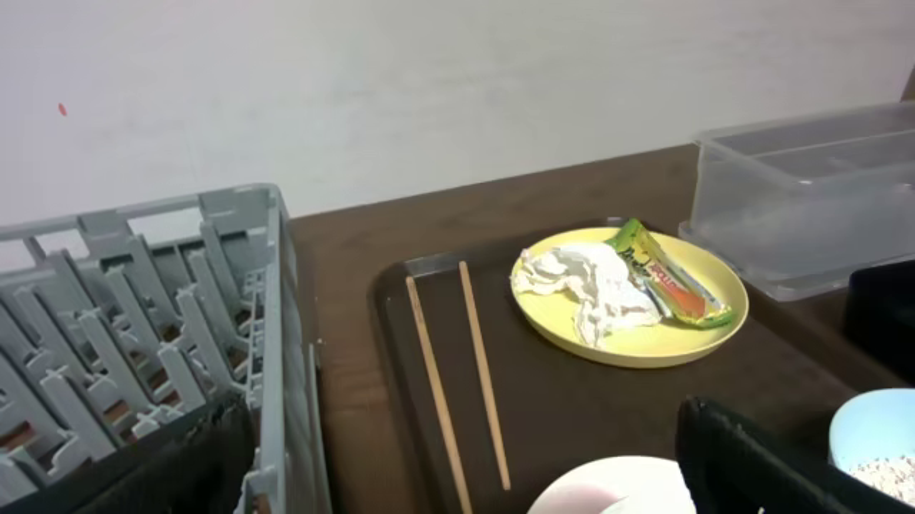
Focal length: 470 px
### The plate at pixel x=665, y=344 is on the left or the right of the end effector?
right

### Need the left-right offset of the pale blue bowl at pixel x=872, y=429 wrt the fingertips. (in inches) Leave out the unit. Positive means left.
-8.3

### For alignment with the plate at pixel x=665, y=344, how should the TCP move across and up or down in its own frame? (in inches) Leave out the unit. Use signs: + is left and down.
(-6.0, 5.3)

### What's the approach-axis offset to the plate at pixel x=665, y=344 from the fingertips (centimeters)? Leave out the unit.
20.7

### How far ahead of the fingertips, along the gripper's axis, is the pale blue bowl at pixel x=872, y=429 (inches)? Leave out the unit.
4.0

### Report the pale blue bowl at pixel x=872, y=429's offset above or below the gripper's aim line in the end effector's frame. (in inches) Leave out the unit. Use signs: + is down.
4.3

